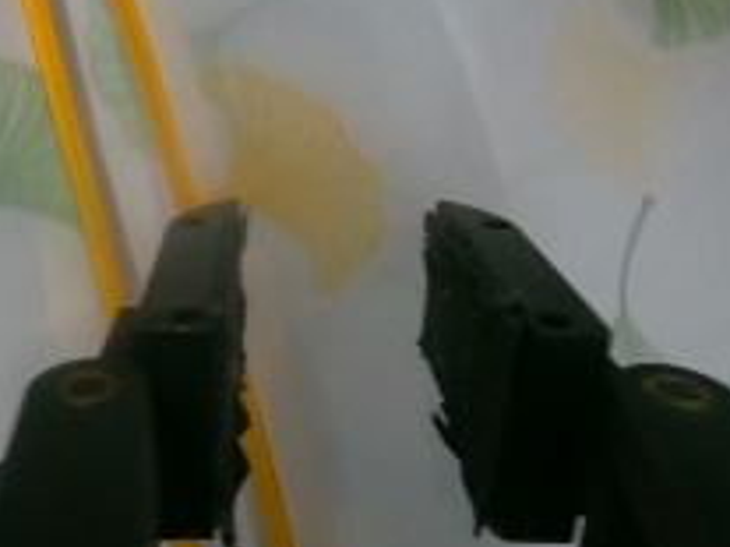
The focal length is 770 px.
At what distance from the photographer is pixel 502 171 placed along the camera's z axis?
7.42 inches

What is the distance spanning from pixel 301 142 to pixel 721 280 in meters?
0.109

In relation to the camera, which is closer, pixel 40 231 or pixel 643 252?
pixel 40 231

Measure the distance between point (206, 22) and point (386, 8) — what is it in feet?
0.146

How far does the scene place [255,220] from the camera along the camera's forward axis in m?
0.167

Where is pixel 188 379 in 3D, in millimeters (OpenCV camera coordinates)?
(-17, 10, 74)

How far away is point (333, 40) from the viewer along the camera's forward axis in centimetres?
18.1

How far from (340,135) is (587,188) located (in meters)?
0.062

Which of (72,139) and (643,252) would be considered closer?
(72,139)

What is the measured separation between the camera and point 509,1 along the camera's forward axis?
19.4 centimetres

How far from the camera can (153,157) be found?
0.531 feet

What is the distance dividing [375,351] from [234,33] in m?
0.079

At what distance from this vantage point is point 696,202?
202 mm

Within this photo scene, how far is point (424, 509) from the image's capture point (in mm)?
173

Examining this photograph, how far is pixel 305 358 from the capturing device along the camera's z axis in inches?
6.60

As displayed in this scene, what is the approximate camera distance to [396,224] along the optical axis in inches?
7.02

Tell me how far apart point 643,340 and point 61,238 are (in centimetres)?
13.5

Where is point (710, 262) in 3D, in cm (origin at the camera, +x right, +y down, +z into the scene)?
(8.4, -0.3, 20.1)

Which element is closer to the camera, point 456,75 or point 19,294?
point 19,294

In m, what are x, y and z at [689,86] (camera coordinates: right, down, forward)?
(0.081, -0.048, 0.204)

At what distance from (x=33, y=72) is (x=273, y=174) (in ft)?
0.187
